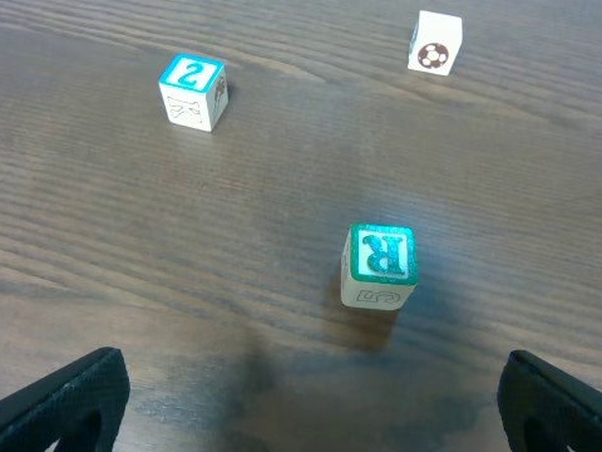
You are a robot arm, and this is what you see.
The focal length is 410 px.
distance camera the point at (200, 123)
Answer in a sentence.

The depth is 10.0 inches.

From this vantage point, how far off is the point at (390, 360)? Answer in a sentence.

That's 7.5 inches.

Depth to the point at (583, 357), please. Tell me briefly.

About 7.6 inches from the camera.

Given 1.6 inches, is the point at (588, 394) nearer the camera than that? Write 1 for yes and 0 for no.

0

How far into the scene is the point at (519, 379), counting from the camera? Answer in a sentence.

I'd estimate 3.4 inches.

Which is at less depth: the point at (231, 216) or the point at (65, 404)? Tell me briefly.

Looks like the point at (65, 404).

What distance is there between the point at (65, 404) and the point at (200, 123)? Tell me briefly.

Roughly 8.1 inches in a straight line.

